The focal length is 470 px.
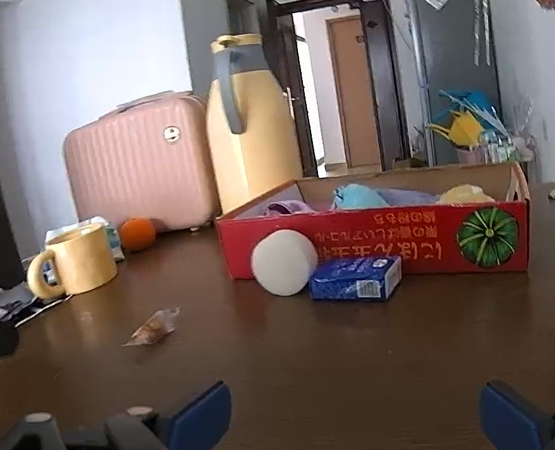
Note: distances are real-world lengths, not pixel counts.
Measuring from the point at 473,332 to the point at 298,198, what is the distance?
0.42 meters

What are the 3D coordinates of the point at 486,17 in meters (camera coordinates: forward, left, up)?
(2.760, -1.354, 1.473)

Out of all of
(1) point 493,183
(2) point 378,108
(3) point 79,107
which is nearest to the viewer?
(1) point 493,183

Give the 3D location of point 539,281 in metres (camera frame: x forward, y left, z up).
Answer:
(0.372, -0.234, -0.048)

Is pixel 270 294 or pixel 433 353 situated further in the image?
pixel 270 294

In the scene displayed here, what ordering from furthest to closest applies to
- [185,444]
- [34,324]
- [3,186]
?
[3,186] > [34,324] > [185,444]

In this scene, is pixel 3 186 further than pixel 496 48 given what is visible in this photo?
Yes

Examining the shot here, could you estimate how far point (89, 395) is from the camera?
347 mm

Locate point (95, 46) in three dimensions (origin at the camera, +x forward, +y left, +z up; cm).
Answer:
(314.7, 139.8, 134.6)

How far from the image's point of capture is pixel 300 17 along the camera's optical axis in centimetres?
507.0

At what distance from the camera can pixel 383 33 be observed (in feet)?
15.19

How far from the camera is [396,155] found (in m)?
4.91

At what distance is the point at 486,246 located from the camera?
405mm

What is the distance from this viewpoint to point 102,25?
3089 mm

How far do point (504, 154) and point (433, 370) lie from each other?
76.97 inches

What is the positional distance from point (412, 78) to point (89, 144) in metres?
4.37

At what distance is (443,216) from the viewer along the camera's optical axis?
1.358 feet

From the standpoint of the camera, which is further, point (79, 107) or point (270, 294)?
point (79, 107)

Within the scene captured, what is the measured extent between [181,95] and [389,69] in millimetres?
4376

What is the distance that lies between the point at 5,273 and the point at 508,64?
2.75 meters

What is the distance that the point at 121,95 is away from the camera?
318.6cm

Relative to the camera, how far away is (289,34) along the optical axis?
4.82 meters

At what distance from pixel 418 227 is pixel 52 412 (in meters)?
0.36
